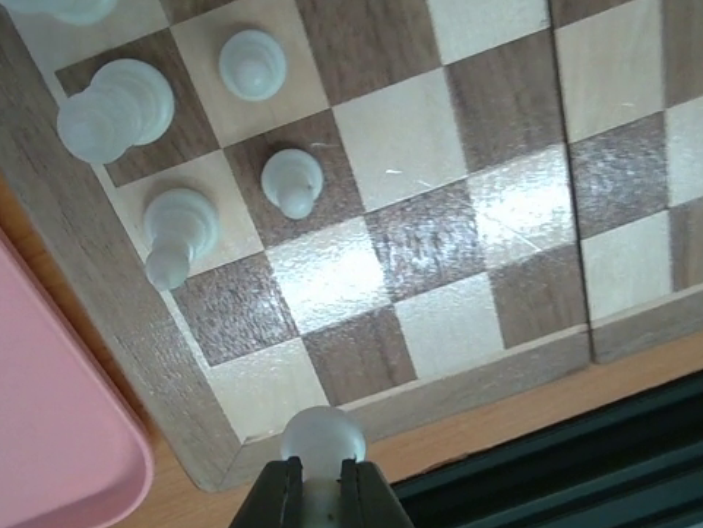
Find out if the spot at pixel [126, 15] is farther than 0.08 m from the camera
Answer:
yes
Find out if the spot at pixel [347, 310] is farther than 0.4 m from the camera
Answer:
no
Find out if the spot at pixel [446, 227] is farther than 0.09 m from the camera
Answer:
yes
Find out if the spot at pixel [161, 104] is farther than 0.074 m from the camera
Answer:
yes
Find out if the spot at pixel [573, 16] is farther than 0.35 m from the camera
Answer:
no
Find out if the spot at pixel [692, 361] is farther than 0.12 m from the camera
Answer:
yes
